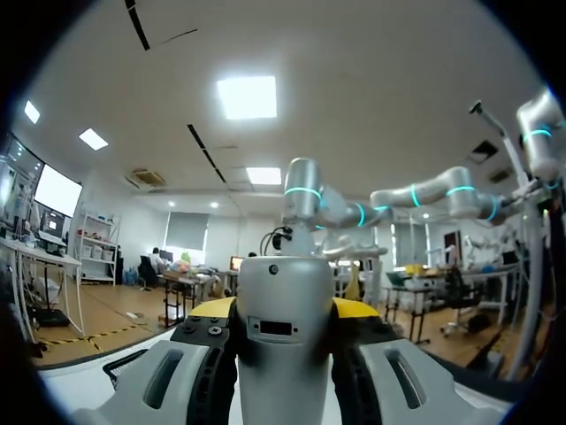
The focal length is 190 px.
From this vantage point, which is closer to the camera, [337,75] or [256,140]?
[337,75]

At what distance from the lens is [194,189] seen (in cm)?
399.4

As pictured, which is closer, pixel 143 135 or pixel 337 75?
pixel 337 75

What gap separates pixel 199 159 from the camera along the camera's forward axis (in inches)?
112.77

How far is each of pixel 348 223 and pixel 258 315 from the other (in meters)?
0.60

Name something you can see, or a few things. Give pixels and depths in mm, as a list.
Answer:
- probe [285, 328]: 71 mm

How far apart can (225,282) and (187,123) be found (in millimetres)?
3710

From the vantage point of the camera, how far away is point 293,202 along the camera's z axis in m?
0.47

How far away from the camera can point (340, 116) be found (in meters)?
1.95

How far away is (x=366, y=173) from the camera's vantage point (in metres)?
3.14

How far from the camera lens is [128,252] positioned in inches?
141.02

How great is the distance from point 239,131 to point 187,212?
368.0 centimetres

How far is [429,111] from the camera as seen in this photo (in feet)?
4.89

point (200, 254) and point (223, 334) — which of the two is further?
point (200, 254)

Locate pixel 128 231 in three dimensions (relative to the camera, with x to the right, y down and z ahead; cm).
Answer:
(-422.6, 32.7, 365.3)

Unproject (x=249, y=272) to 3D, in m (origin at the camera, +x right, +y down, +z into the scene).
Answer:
(-0.017, 0.024, 0.081)

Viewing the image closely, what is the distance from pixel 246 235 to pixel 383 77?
15.071 feet

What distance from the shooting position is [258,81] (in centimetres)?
143.5
